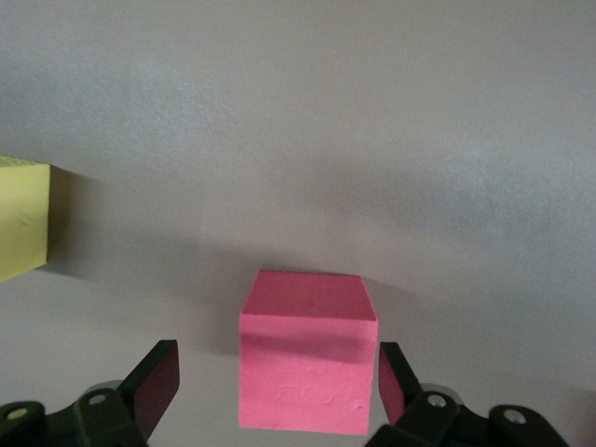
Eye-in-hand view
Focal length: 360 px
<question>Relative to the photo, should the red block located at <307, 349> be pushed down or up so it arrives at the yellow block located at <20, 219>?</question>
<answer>Up</answer>
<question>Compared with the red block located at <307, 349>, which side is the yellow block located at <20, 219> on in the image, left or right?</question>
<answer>Left</answer>
